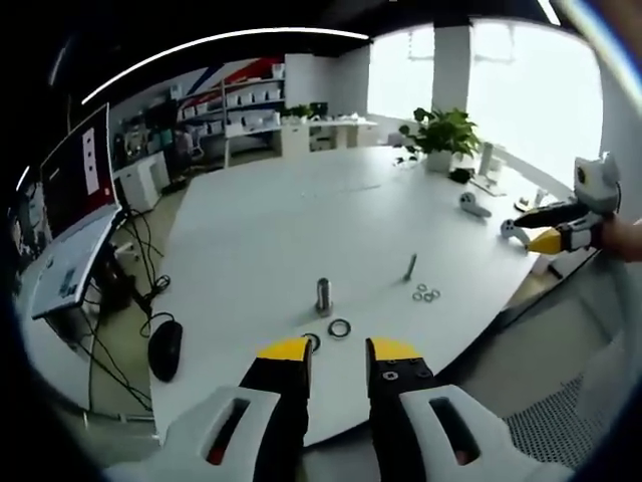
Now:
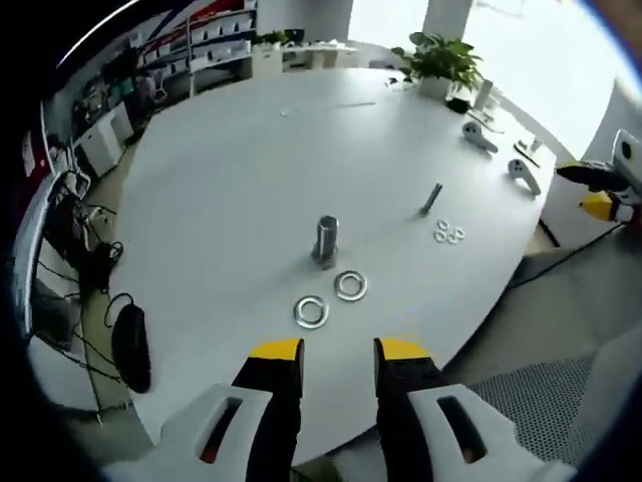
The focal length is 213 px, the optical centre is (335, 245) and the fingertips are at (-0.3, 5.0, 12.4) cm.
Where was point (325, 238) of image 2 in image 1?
[321, 293]
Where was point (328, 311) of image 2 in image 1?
[322, 346]
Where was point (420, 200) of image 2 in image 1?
[405, 268]
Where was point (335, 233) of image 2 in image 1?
[327, 290]
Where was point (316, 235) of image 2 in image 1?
[316, 291]
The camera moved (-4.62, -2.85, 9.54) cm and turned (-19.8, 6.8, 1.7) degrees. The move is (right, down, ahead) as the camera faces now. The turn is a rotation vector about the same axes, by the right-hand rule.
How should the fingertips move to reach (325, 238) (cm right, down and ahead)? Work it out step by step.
In image 1: (321, 293)
Lens distortion: small
Without the rotation = (321, 293) rotated by (19.8, -6.8, -1.7) degrees = (296, 219)
Parallax in x = 296 - 325 = -29 px
Pixels from centre = 296 - 335 = -39 px
Depth = (focal length · move right - pixels from centre · move ahead) / parallax = (213 · (-4.62) - (-39) · 9.54) / (-29) = (-984.06 - (-372.06)) / (-29) = -612 / (-29) = 21.1 cm
Right of the camera = (x - centre x) · depth / focal length = (325 - 335) · 21.1 / 213 = -1.0 cm
Down from the camera = (y - centre y) · depth / focal length = (238 - 245) · 21.1 / 213 = -0.7 cm
From the fingertips = (right, down, depth) - fingertips = (-1.0, -0.7, 21.1) - (-0.3, 5.0, 12.4) = (-0.7, -5.7, 8.7) cm
Between the fingers? no
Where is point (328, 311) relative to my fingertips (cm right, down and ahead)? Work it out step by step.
In image 1: (322, 346)
Lens distortion: too large to triangulate
Estimated depth ≈ 21.5 cm
Right of the camera ≈ -0.7 cm
Down from the camera ≈ 6.9 cm
From the fingertips = (right, down, depth) - fingertips = (-0.7, 6.9, 21.5) - (-0.3, 5.0, 12.4) = (-0.4, 1.9, 9.1) cm
Between the fingers? no
